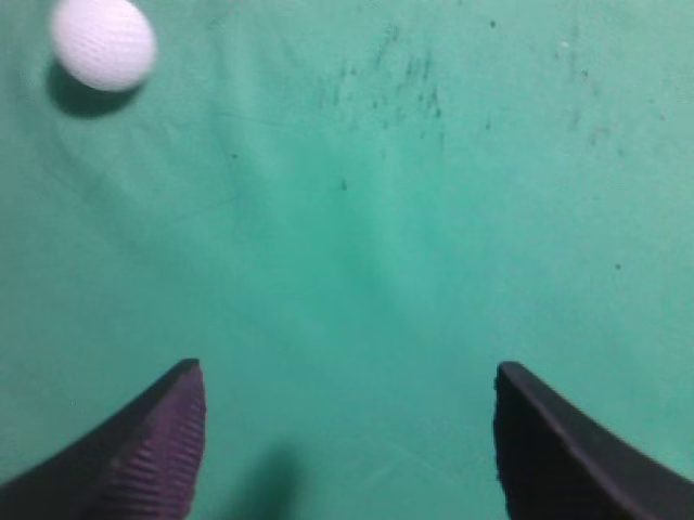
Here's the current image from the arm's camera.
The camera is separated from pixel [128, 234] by 25.3 cm.
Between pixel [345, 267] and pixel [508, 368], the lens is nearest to pixel [508, 368].
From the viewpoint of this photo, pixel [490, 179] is 22.9 cm away.
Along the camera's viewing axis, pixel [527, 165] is 22.7 cm out.
